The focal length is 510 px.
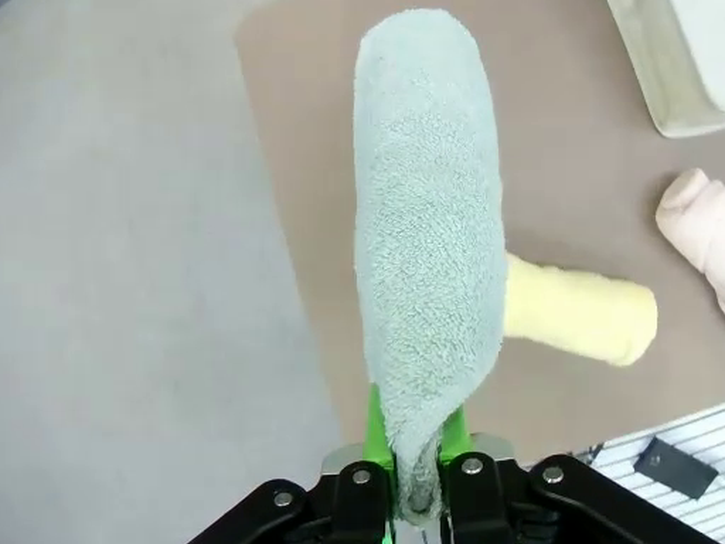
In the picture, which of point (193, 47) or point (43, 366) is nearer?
point (193, 47)

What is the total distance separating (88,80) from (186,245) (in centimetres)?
72.6

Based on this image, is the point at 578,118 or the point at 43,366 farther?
the point at 43,366

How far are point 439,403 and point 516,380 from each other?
1.487 feet

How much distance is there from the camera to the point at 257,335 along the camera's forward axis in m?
1.57

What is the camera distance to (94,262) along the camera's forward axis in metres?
1.66

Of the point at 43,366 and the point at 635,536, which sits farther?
the point at 43,366

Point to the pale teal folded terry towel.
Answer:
(425, 248)

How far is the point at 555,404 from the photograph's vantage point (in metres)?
0.54

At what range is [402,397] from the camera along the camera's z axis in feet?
0.41

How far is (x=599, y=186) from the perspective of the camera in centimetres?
49.4

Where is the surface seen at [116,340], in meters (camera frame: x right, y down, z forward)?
(-0.882, 0.249, 1.690)

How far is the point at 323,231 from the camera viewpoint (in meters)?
0.56

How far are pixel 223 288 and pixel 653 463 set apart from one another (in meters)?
1.29

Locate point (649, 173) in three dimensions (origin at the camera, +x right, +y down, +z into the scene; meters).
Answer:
(0.305, -0.104, 0.480)

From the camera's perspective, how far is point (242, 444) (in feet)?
5.42

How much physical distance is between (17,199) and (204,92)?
0.94m

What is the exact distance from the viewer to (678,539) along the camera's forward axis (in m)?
0.07
